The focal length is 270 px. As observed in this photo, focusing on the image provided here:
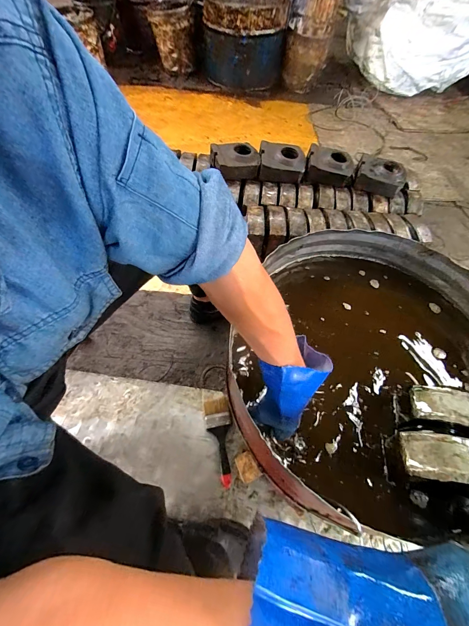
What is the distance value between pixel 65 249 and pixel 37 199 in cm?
5.0

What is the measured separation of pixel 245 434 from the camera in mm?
592

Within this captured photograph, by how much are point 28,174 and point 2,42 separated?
6.6 cm

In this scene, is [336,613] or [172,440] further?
[172,440]

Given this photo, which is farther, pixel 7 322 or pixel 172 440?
pixel 172 440

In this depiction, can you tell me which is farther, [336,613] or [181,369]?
[181,369]

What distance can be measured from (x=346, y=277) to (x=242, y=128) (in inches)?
59.31

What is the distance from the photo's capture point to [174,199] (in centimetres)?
23.5

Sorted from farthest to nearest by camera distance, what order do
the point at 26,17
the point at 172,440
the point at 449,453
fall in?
the point at 172,440, the point at 449,453, the point at 26,17

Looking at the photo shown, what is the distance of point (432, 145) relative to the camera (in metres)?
1.67

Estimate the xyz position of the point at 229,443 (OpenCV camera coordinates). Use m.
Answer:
(-0.010, 0.347, 0.769)

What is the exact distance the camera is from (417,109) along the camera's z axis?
2014 mm

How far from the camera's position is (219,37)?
5.720ft

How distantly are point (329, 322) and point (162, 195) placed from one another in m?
0.49

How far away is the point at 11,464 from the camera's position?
1.026ft

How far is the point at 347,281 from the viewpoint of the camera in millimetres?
720

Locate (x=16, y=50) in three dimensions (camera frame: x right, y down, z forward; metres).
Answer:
(-0.113, -0.136, 0.136)

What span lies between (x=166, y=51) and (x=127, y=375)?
2449 mm

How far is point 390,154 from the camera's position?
168.8 cm

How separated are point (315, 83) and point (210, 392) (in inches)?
92.52

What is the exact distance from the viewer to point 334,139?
68.05 inches

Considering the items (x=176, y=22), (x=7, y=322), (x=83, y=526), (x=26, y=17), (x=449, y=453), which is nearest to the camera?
(x=26, y=17)

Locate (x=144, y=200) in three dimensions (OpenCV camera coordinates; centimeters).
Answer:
(-7.5, -9.4, 22.4)
